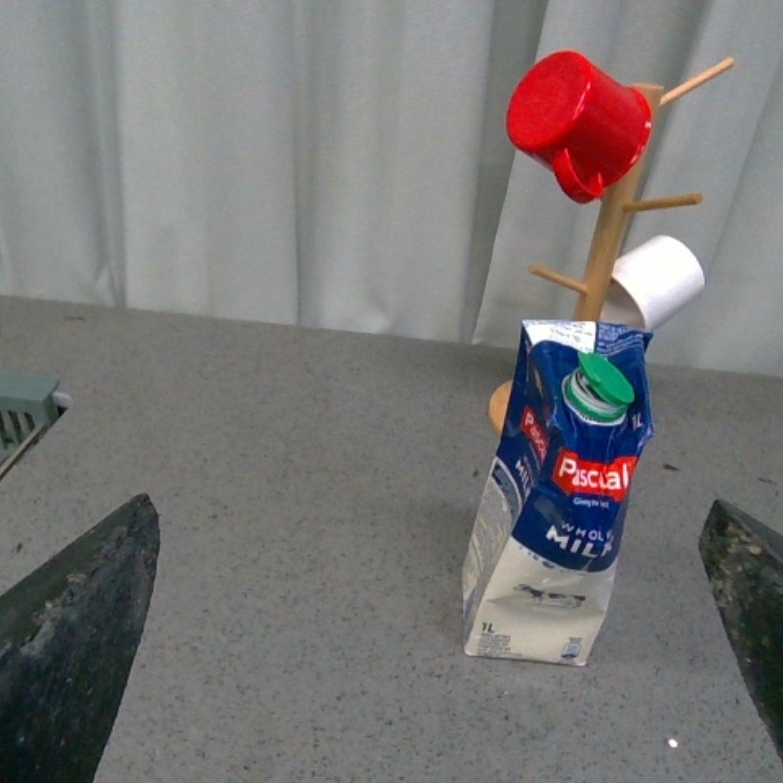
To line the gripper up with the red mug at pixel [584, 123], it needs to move 126 millimeters right.
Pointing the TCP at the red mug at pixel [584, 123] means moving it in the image up.
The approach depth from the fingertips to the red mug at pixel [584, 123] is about 354 millimeters.
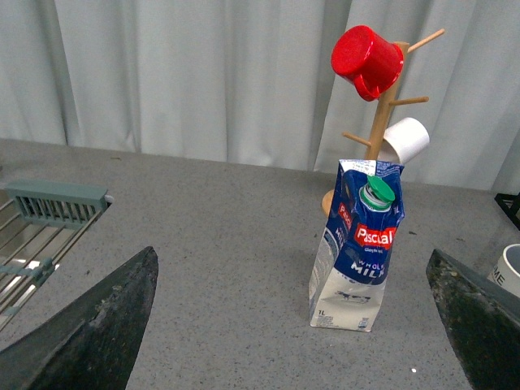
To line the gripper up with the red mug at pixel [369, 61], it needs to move 126 millimeters right.
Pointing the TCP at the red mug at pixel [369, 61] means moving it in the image up.
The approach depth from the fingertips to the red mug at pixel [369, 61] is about 354 millimeters.
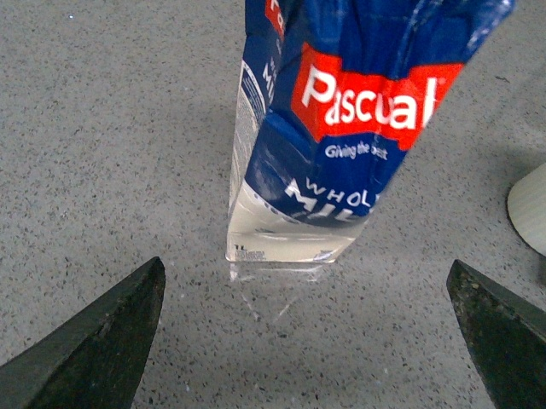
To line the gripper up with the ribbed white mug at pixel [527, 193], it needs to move 180 millimeters right.
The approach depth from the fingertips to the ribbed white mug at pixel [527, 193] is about 145 millimeters.
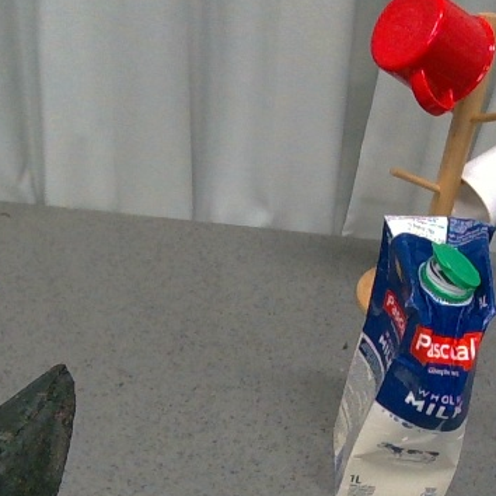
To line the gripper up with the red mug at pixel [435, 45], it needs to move 122 millimeters right.
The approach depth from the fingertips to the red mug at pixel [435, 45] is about 354 millimeters.
